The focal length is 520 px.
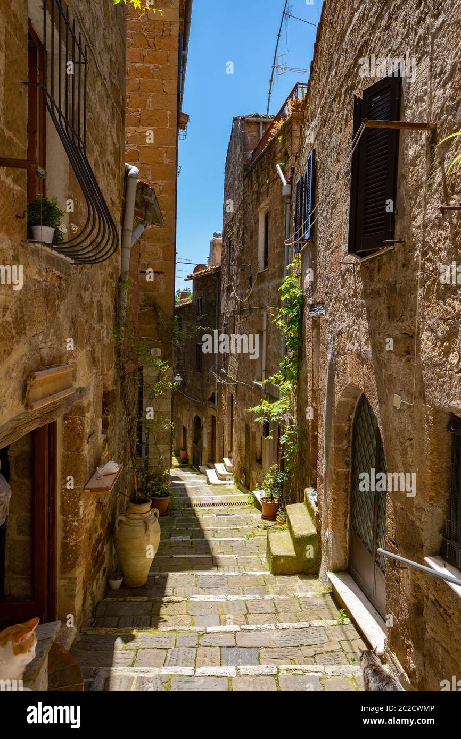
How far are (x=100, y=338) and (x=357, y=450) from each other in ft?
8.95

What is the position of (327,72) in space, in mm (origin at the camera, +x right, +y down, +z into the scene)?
(1132, -3471, 6035)

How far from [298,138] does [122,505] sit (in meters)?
6.56

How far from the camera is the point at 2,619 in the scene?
3857 millimetres

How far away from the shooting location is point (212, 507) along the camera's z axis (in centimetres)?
1054

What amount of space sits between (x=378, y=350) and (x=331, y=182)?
268cm

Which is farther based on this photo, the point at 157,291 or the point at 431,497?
the point at 157,291

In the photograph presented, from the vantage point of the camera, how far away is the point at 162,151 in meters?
9.88

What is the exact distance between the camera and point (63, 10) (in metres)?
3.28

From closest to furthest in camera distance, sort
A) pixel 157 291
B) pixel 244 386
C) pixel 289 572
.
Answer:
pixel 289 572 → pixel 157 291 → pixel 244 386

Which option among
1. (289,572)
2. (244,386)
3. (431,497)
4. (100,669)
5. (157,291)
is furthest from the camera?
(244,386)

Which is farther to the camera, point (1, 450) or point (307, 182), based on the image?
point (307, 182)

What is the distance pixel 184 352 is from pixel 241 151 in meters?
10.7

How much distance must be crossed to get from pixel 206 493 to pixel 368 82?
392 inches

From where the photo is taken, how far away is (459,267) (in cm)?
269

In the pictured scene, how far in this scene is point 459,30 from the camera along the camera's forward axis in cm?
270

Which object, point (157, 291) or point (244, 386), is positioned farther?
point (244, 386)

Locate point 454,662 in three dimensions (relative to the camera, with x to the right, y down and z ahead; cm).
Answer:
(117, 153, 270)

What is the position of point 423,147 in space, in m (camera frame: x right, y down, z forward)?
(1.18, -1.36, 3.16)

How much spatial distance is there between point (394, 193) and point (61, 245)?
89.1 inches

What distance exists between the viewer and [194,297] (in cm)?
2178

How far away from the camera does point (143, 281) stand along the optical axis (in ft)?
33.0

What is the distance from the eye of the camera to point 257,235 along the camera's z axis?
11953 mm
